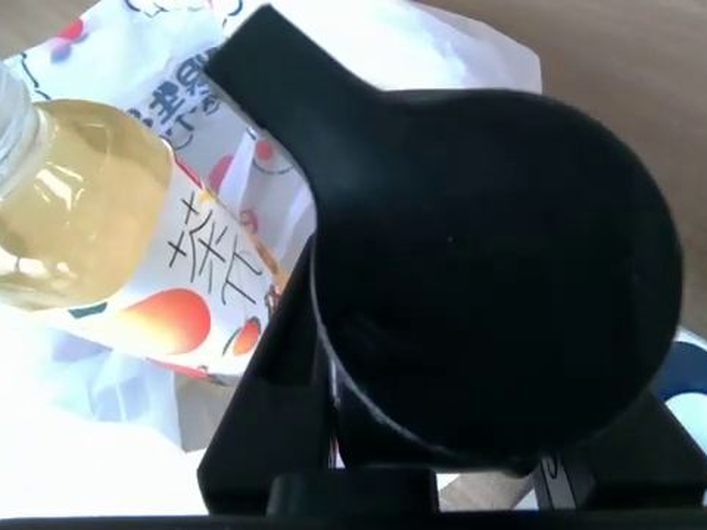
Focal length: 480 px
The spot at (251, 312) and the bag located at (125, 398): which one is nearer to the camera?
The spot at (251, 312).
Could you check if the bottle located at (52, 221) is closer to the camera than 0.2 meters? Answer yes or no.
Yes.
